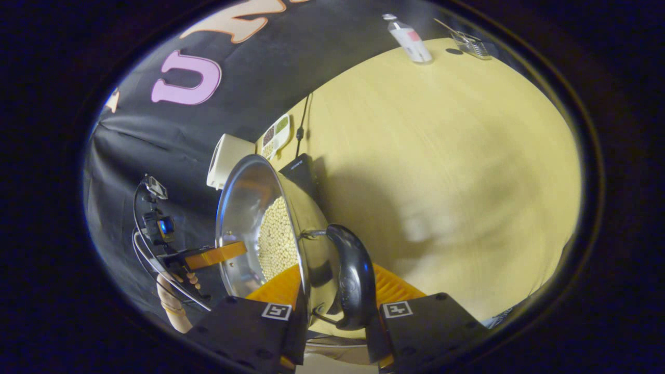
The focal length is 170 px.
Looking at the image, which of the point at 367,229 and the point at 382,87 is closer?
the point at 367,229

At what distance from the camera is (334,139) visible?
370 mm

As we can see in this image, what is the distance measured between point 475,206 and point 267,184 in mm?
309

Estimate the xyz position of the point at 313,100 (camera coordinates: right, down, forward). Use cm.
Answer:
(-6.3, -33.5, 47.1)

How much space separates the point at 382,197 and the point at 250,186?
220 millimetres

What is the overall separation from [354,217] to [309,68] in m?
0.508

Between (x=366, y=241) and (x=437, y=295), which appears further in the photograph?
(x=366, y=241)

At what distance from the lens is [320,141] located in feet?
1.311

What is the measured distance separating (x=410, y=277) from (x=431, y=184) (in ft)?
0.540

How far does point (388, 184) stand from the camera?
271 mm

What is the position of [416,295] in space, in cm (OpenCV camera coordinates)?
(5.1, 7.2, 7.4)

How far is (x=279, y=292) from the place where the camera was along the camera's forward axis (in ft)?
0.281

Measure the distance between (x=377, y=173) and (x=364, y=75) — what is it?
346 millimetres

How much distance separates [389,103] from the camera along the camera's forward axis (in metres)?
0.297

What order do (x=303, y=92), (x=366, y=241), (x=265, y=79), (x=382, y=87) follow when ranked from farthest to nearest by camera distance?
1. (x=303, y=92)
2. (x=265, y=79)
3. (x=382, y=87)
4. (x=366, y=241)

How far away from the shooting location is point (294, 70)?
0.382m

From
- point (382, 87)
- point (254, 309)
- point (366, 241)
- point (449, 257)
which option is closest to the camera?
point (254, 309)

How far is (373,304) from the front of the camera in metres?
0.070

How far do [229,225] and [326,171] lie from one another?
241 millimetres

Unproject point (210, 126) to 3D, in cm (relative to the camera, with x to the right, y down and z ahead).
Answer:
(-51.6, -30.9, 51.3)

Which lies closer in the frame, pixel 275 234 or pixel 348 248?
pixel 348 248

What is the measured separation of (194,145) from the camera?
0.576 meters

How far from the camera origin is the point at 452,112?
0.695ft
